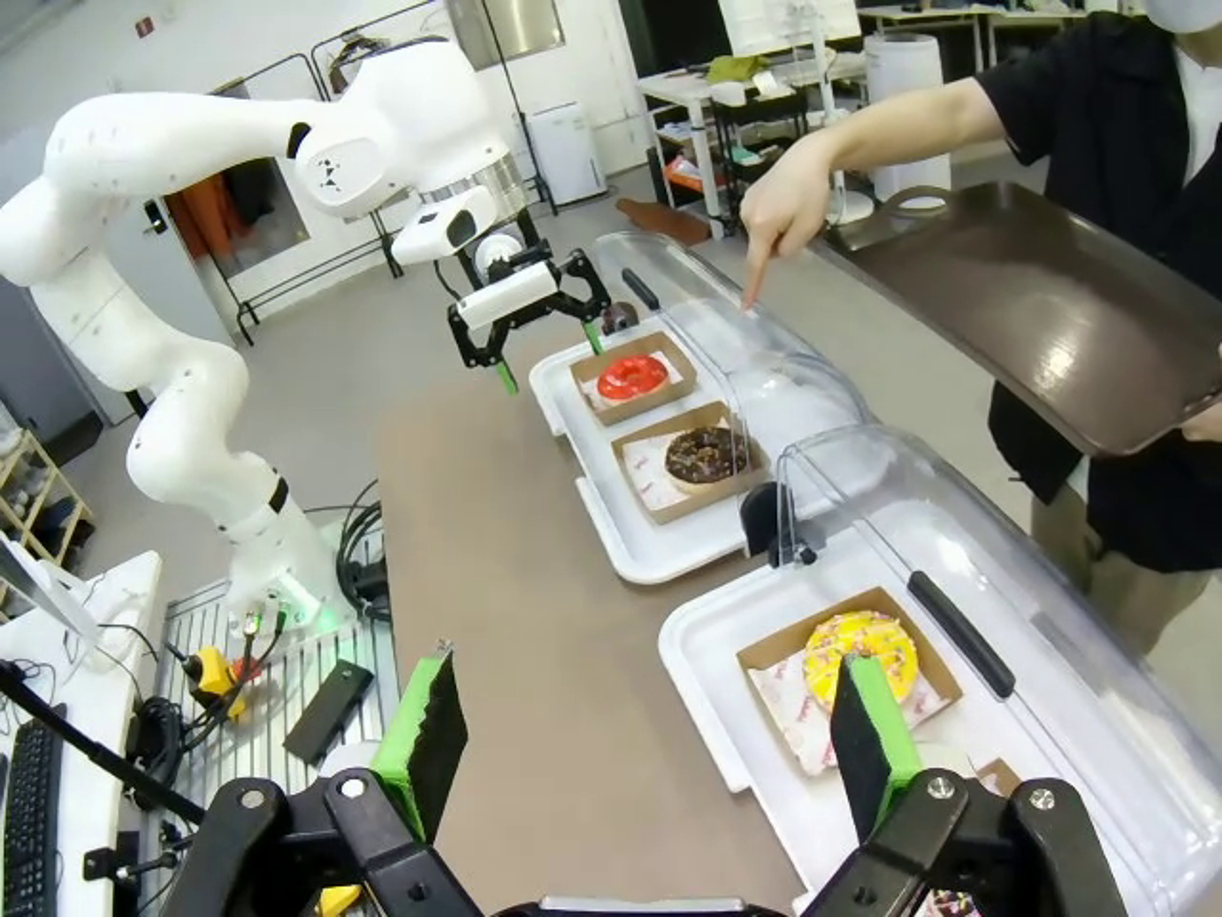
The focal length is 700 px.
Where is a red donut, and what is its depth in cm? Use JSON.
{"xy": [631, 377], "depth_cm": 87.9}
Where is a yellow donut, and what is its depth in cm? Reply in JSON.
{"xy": [875, 635], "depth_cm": 53.0}
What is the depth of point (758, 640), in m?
0.559
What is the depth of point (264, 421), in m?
2.770
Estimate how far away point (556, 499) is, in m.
0.799
